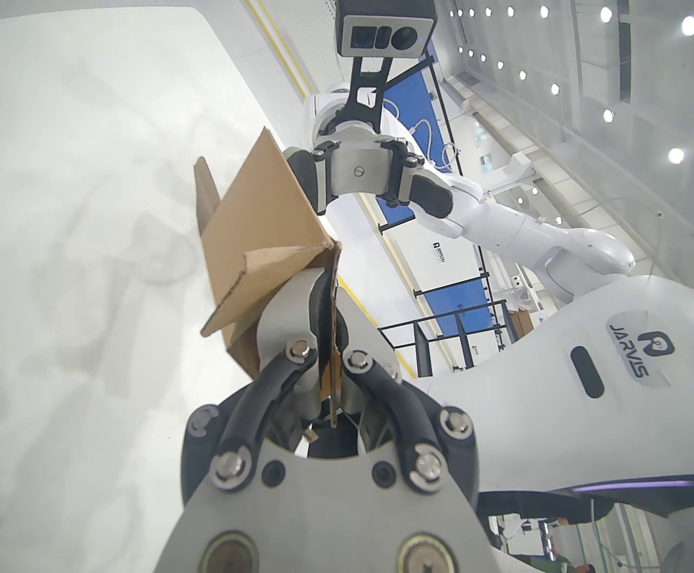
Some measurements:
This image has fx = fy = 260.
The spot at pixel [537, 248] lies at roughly 16.6 inches from the camera.
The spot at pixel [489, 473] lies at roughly 15.9 inches from the camera.
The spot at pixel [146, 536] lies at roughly 7.8 inches from the camera.
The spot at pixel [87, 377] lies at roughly 7.8 inches from the camera.
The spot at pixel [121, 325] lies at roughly 9.1 inches from the camera.
